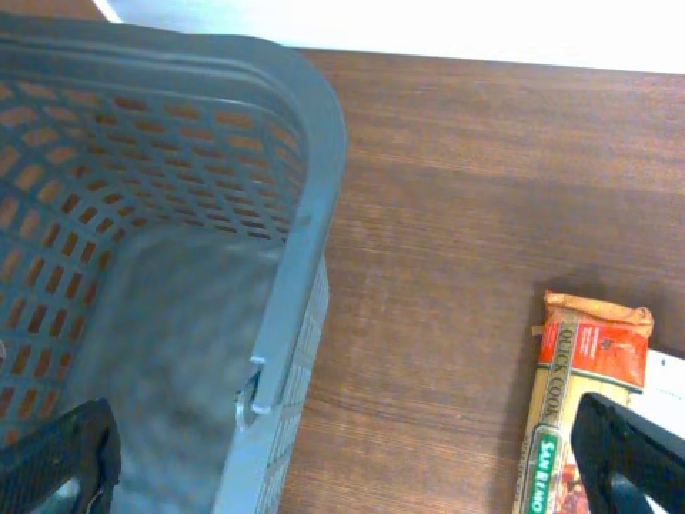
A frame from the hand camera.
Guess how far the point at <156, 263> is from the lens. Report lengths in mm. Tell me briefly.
Roughly 488mm.

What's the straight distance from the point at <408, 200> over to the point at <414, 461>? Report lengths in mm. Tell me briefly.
Looks like 264mm.

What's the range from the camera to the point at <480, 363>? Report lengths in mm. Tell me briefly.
Close to 445mm.

